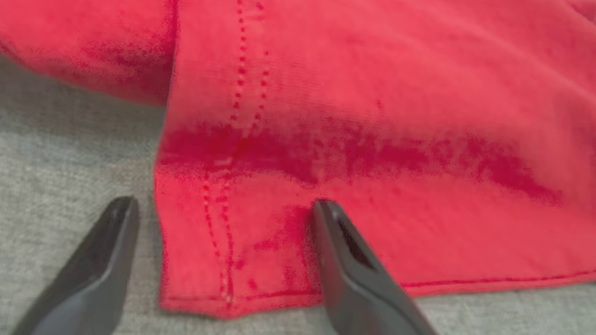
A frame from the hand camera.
Tell me the distance between the camera and the spot at pixel (5, 173).
90mm

Tell me the distance between the camera and the spot at pixel (18, 190).
89mm

Tell me the distance between the camera and the spot at pixel (25, 198).
89mm

Tell me the distance between the camera and the spot at pixel (26, 226).
87mm

Tell me the distance between the camera and the spot at pixel (47, 223).
89mm

